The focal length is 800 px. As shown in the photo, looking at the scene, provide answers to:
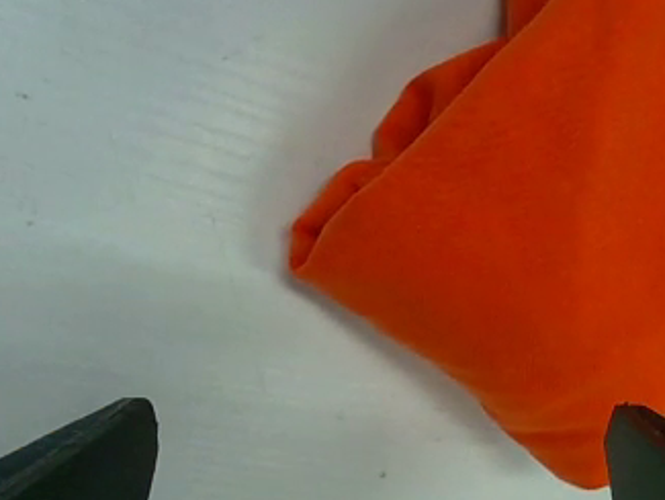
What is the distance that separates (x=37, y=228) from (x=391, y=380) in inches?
4.00

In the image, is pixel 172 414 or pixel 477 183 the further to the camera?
pixel 172 414

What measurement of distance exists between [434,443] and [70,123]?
13.4cm

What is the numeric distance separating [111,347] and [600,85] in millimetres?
130

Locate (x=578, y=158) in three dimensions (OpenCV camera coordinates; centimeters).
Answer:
(5.7, -2.1, 18.5)

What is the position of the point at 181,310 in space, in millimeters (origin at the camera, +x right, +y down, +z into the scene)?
(-36, 15, 197)

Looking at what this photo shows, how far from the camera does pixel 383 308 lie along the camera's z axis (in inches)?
7.57

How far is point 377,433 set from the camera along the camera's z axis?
0.745ft

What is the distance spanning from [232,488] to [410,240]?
8.4 cm

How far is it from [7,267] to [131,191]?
31 mm

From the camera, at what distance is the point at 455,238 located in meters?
0.180

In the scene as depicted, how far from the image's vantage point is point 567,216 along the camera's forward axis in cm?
18.5

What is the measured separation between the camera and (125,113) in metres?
0.185

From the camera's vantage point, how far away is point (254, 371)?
20.7 cm

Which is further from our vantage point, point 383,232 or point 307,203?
point 307,203

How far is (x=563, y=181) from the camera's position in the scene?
0.604 ft

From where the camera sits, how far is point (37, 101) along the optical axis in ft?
0.580

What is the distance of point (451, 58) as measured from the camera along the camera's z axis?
0.216m

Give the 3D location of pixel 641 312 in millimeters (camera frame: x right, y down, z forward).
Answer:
(77, 15, 193)

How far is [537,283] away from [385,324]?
3.8cm

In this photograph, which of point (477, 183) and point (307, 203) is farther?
point (307, 203)
